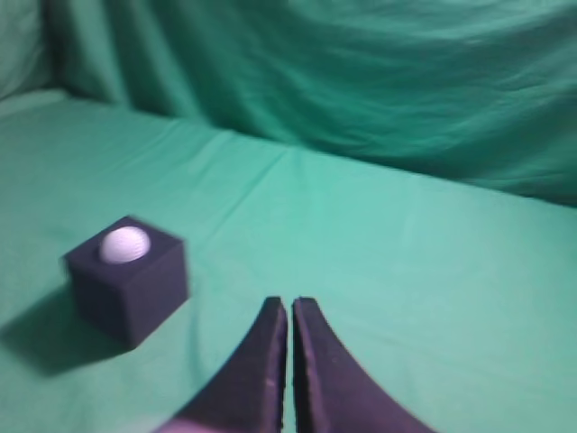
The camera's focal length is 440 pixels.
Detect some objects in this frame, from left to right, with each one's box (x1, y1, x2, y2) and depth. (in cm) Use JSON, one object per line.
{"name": "black box", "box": [64, 216, 189, 348], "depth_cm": 39.7}
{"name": "white ball", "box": [100, 226, 151, 264], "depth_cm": 41.4}

